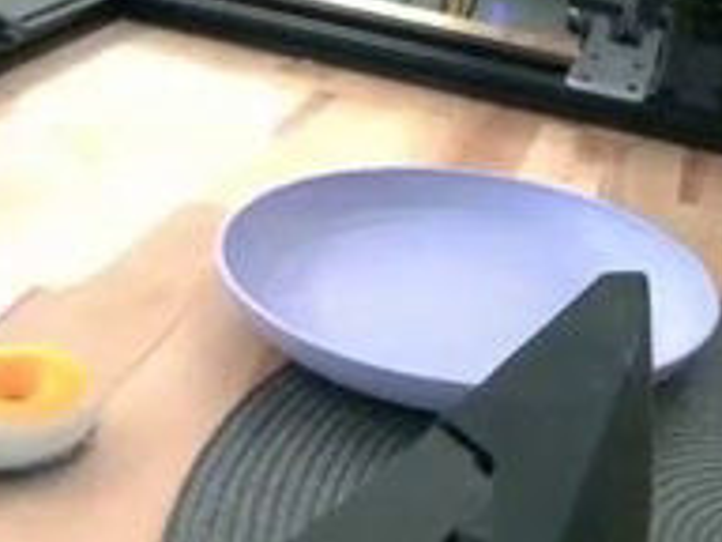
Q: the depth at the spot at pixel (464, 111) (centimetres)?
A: Maybe 70.9 cm.
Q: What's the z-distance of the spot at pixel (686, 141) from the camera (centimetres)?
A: The camera is 70.3 cm from the spot at pixel (686, 141).
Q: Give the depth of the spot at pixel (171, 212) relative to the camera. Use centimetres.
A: About 55.7 cm.
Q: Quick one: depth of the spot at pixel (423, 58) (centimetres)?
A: 74.0 cm or so.
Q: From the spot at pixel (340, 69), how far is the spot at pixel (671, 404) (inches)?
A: Approximately 14.5 in.
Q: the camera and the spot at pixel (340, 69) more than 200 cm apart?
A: no
